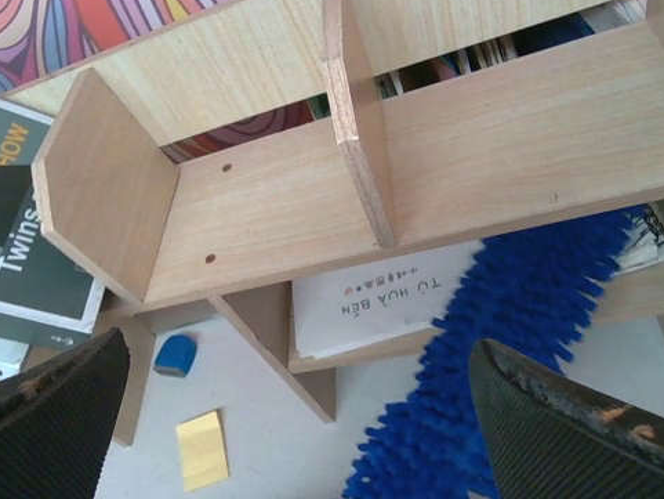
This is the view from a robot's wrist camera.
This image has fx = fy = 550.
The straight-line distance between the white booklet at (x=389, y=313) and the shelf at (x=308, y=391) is 0.12 m.
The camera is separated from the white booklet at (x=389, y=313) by 0.44 m.
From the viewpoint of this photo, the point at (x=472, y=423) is 0.33 m away.
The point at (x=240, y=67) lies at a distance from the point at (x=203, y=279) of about 0.15 m.
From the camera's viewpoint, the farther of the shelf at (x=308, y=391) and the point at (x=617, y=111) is the shelf at (x=308, y=391).
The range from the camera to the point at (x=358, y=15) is 0.37 m.
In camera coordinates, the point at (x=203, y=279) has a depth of 0.38 m.
